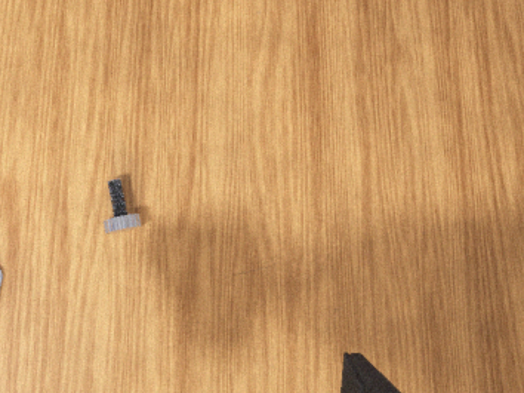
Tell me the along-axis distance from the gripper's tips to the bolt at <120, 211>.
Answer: 13.7 centimeters
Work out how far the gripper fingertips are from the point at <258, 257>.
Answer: 15.8 centimeters
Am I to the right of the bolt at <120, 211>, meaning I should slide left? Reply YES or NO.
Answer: YES
